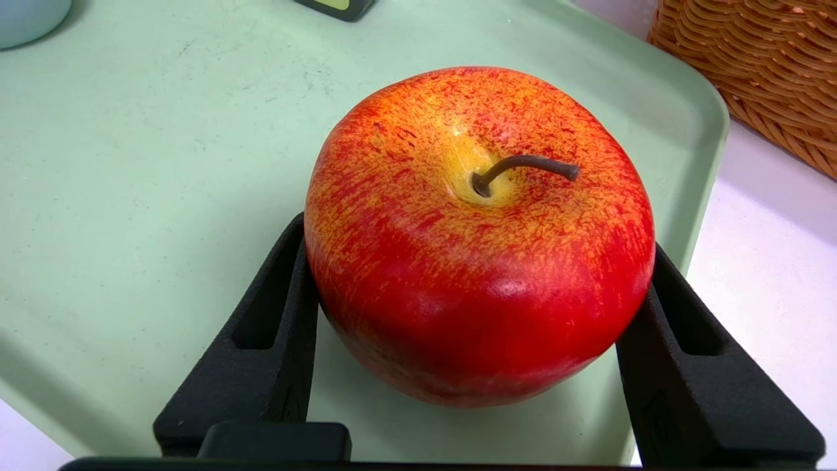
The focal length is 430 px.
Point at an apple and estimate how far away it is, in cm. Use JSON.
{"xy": [484, 262], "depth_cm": 6.9}
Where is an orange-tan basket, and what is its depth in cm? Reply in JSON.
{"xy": [756, 43], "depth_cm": 18.5}
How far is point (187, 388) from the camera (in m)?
0.067
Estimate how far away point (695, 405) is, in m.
0.067
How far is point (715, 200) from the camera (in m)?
0.192
